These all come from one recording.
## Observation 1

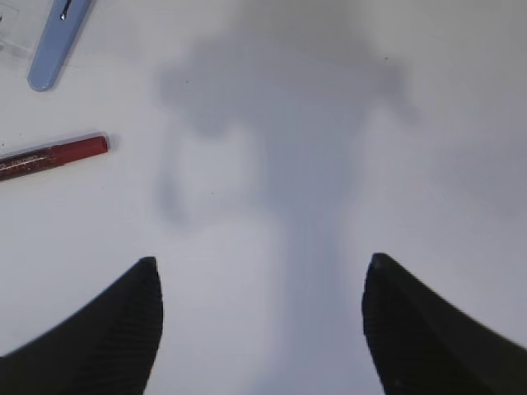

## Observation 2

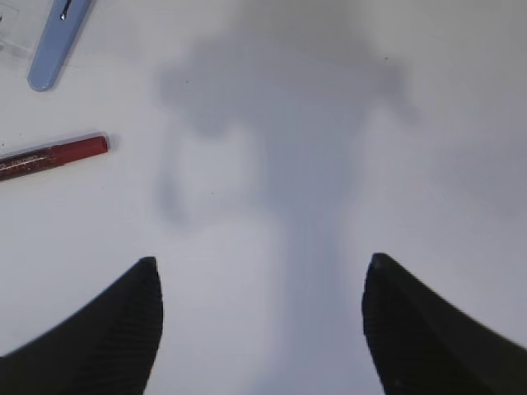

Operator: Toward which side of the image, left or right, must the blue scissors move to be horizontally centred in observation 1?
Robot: right
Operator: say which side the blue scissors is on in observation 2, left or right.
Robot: left
